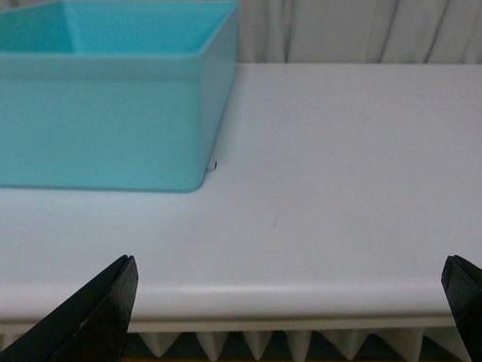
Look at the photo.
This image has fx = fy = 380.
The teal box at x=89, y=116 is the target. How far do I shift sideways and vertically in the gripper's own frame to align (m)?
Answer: left: 0.128, down: 0.032
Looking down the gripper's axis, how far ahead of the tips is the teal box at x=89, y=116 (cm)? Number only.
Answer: 19.0
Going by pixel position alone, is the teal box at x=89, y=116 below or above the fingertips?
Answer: above
